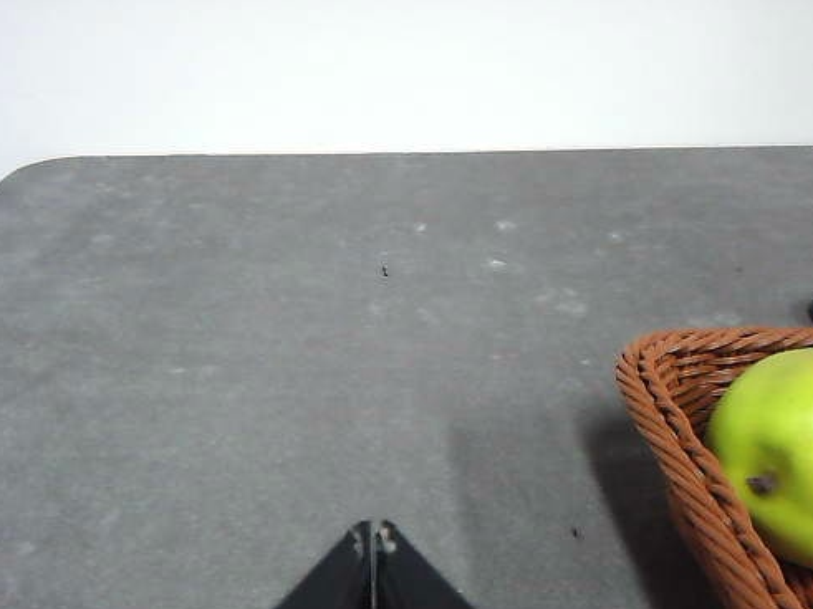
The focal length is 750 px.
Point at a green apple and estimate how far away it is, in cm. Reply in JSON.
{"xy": [800, 427], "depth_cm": 23.2}
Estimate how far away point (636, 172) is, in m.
0.674
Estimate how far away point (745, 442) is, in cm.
24.3
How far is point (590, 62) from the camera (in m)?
0.693
